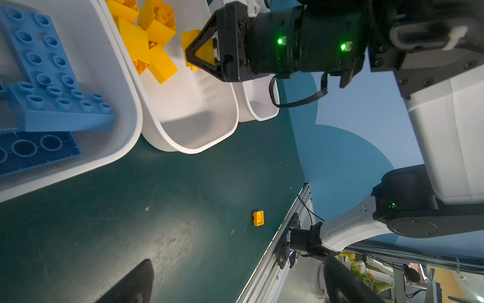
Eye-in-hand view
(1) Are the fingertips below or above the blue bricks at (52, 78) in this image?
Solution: In the image, the fingertips are below the blue bricks at (52, 78).
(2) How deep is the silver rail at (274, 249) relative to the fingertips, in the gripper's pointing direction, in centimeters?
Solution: Around 27.2 centimeters forward.
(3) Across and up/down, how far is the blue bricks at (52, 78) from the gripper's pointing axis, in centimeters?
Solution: Move the gripper 16.5 centimeters to the left and 8.3 centimeters up.
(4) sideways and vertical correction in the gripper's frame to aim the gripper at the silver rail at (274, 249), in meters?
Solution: Aligning the claw with the silver rail at (274, 249) in the gripper's own frame takes 0.107 meters to the right and 0.338 meters down.
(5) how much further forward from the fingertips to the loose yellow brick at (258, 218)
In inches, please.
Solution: 10.2 inches ahead.
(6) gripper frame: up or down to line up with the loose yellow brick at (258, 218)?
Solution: Go down.
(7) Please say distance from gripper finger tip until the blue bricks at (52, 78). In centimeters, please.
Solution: Around 21.5 centimeters, I'd say.
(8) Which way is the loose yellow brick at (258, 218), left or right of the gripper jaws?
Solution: right
